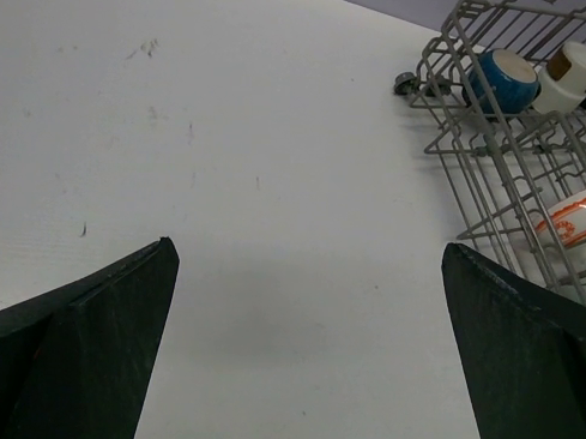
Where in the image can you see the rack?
[463, 18]

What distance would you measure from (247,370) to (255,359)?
0.037 ft

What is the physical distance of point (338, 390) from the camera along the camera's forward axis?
0.425 metres

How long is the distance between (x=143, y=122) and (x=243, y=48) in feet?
0.527

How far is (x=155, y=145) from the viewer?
0.457 meters

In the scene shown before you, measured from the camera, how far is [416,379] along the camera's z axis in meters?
0.454

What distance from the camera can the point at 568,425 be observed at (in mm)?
73

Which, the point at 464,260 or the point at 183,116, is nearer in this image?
the point at 464,260

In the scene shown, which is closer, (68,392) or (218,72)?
(68,392)

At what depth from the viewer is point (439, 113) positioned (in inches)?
24.47

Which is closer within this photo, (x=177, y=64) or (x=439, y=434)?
(x=439, y=434)

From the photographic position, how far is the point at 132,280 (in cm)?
12.0

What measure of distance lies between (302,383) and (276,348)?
0.124 feet

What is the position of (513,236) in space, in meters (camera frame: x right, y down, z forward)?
(0.275, 0.022, 0.567)

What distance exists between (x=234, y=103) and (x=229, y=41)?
0.088 meters

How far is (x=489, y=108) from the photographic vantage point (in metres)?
0.567

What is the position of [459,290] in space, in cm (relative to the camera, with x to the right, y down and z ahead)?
(4.7, 2.0, 13.1)

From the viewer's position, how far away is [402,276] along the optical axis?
1.628 feet
